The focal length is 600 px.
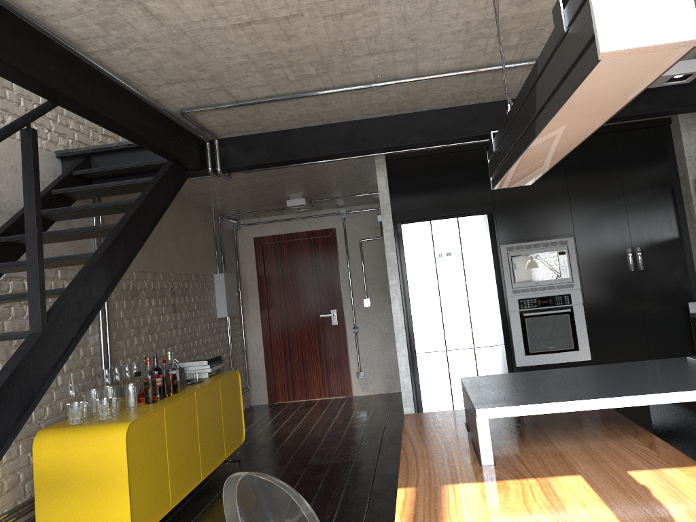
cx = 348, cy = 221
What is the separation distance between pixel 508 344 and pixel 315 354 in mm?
3543

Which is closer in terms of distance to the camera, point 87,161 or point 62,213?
point 62,213

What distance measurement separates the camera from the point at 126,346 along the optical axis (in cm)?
481

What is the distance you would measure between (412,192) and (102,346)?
105 inches

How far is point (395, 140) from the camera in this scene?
12.9 feet

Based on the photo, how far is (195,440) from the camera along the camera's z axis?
430 centimetres

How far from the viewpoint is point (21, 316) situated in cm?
357

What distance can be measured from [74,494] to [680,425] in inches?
119

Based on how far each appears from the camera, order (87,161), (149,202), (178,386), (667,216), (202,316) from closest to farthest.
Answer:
(149,202) → (87,161) → (178,386) → (667,216) → (202,316)

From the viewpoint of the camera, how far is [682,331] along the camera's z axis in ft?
15.4

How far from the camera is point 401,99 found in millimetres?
3639

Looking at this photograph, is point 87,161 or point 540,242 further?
point 540,242

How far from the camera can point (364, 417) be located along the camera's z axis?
6.46 metres

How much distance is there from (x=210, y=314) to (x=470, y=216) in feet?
11.0

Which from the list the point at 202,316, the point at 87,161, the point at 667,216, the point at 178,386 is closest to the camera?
the point at 87,161

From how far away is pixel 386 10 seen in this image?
2441mm

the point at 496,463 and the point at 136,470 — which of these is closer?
the point at 496,463

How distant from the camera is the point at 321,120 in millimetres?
3900

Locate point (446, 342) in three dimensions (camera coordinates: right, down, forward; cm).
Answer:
(80, 98, 488)

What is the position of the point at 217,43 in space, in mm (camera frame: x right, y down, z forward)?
(-560, -765, 2575)

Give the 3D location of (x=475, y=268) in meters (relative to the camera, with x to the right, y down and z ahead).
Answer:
(1.04, 0.38, 4.91)

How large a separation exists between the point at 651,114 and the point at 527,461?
260 cm

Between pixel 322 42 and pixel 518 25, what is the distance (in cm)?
90
